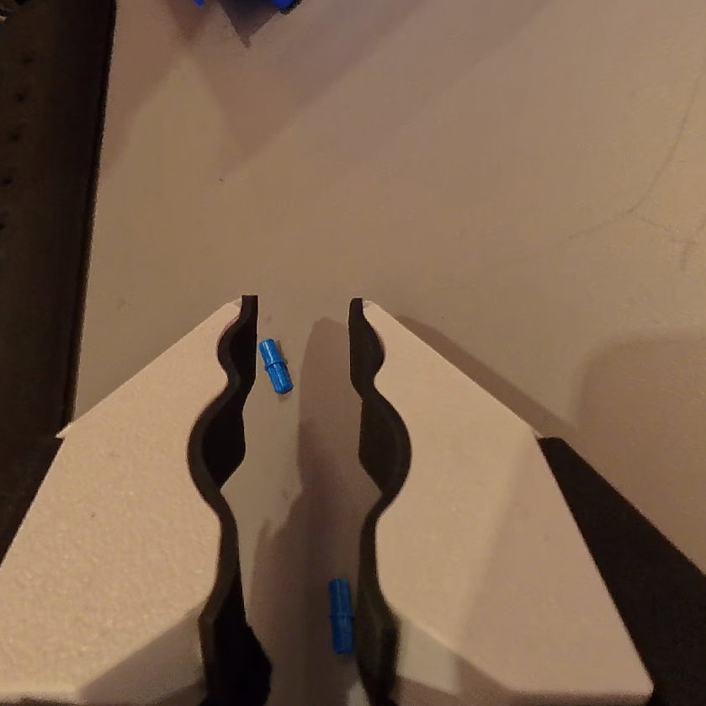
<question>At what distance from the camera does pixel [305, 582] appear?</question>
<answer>Roughly 16.5 centimetres.</answer>
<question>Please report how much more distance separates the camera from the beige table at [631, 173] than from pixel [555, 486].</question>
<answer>Roughly 7.2 centimetres.</answer>
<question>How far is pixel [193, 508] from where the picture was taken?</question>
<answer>Roughly 8.0 centimetres.</answer>
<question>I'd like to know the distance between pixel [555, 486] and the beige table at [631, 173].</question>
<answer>Roughly 9.9 centimetres.</answer>
